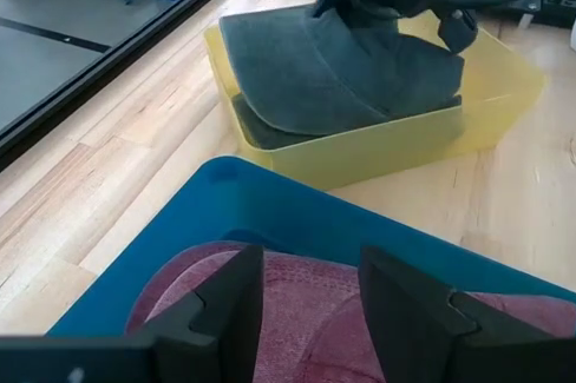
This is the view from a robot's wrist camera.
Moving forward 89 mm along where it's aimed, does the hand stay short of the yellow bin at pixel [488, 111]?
yep

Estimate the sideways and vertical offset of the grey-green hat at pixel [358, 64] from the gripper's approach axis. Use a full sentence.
The alignment correction needed for the grey-green hat at pixel [358, 64] in the gripper's own frame is 54 mm to the right and 52 mm up.

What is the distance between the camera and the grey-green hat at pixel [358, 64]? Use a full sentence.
In camera coordinates, the grey-green hat at pixel [358, 64] has a depth of 312 mm.

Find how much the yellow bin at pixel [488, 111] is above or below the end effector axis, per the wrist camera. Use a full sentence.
The TCP, moving up or down in the tool frame to center on the yellow bin at pixel [488, 111], needs to go 16 mm up.

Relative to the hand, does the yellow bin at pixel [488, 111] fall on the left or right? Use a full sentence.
Aligning the TCP with the yellow bin at pixel [488, 111] requires a shift to the right.

